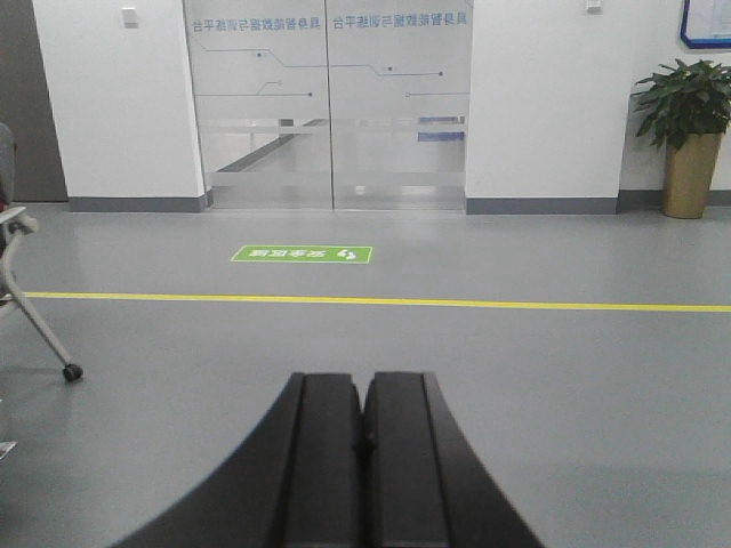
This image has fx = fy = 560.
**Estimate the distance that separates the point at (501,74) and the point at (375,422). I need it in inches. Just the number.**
139.6

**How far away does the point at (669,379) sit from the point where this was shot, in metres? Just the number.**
1.775

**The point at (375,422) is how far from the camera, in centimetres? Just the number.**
10.6

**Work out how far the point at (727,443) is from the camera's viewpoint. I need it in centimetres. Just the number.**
147.8

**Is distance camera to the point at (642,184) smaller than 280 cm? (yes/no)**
No

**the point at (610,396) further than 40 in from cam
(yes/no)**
Yes

